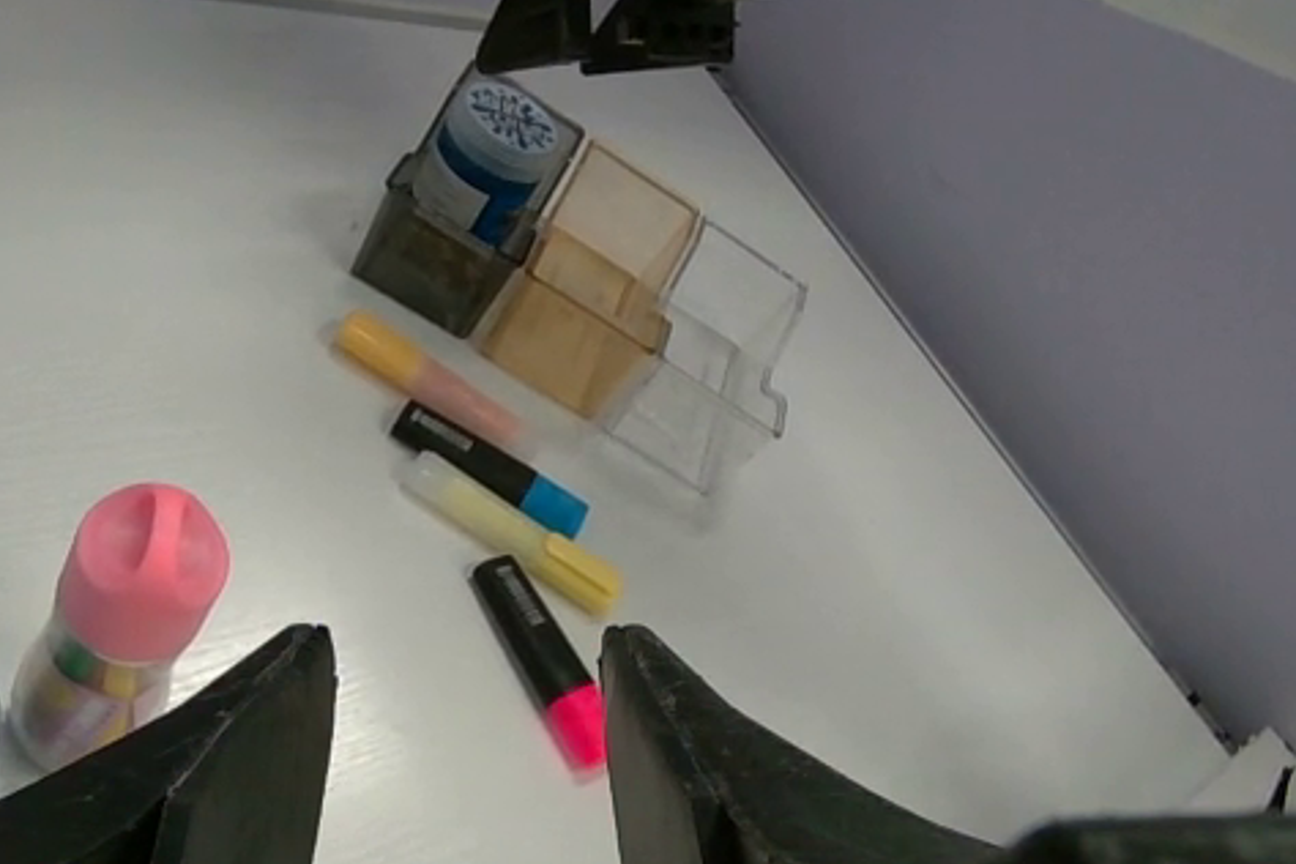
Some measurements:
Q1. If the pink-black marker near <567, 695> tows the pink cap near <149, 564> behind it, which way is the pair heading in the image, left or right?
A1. Right

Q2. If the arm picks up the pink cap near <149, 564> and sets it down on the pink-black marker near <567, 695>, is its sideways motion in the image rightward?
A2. Yes

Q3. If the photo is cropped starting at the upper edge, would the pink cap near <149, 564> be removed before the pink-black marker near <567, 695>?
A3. Yes

